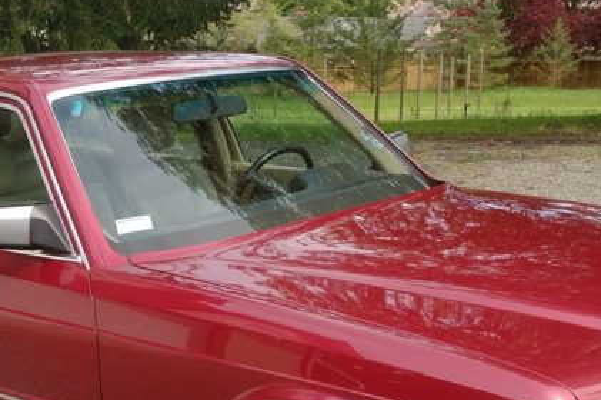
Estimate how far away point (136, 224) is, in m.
3.900
